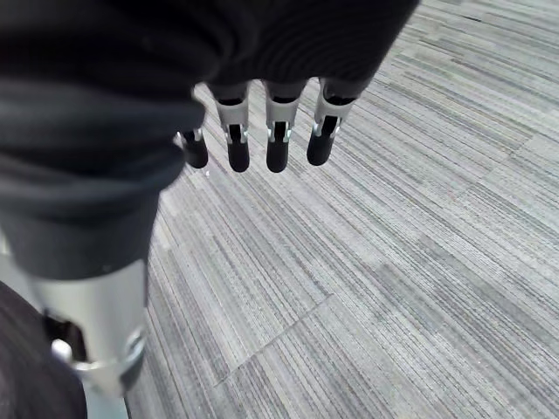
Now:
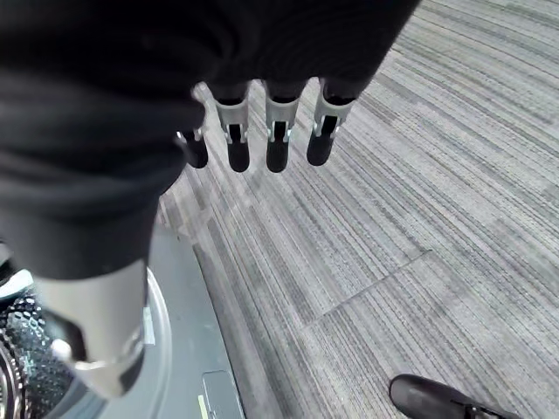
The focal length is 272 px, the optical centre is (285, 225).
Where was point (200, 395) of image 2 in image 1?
out of view
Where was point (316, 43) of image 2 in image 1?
on the gripper
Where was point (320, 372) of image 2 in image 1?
out of view
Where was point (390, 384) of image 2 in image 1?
out of view
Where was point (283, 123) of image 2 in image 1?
on the gripper
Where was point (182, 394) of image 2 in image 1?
out of view
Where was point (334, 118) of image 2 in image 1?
on the gripper
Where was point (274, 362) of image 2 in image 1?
out of view
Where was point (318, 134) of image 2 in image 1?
on the gripper
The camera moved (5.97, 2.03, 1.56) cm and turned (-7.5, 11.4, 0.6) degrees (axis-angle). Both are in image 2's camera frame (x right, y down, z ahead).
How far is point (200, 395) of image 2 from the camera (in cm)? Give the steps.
In image 1: out of view, so can't triangulate
Depth by eye ≈ 44.7 cm
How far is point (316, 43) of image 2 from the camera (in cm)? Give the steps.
In image 1: it moves with the camera, so can't triangulate
Depth by eye ≈ 6.3 cm
